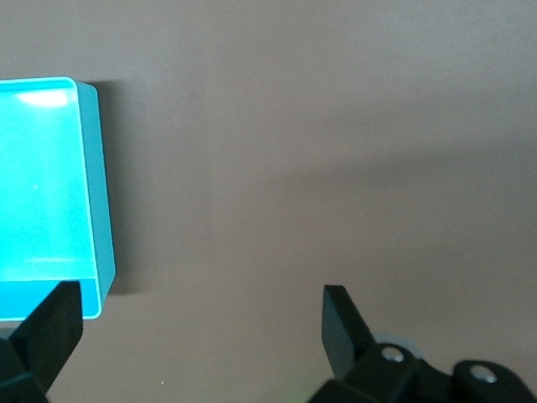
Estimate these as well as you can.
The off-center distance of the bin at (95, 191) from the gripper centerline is 7 inches to the left.
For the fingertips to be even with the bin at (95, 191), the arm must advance 16 inches.
